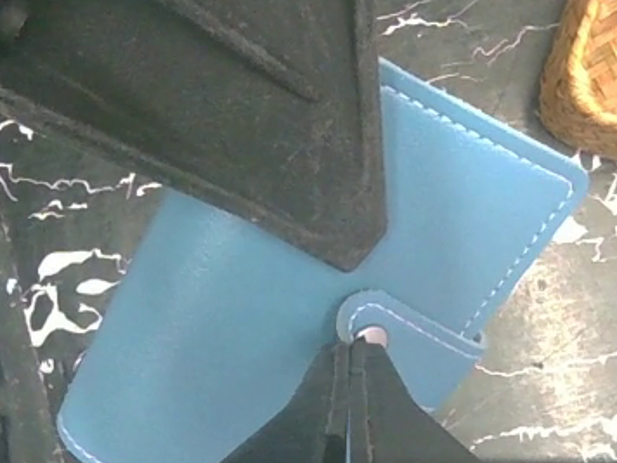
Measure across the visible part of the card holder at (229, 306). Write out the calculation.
True size ≈ 7.1 cm
Edge pixels: (163, 205), (451, 391)
Size in the image = √((451 − 163)² + (391 − 205)²) = 343 px
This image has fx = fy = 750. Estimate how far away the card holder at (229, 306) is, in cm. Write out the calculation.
Distance from the camera = focal length × true size ÷ size in the image = 750 × 7.1 ÷ 343 = 15.5 cm
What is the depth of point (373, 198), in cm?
13.4
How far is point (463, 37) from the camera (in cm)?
32.1
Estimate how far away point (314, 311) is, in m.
0.149
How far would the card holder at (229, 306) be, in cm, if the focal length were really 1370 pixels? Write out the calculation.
Distance from the camera = focal length × true size ÷ size in the image = 1370 × 7.1 ÷ 343 = 28.4 cm
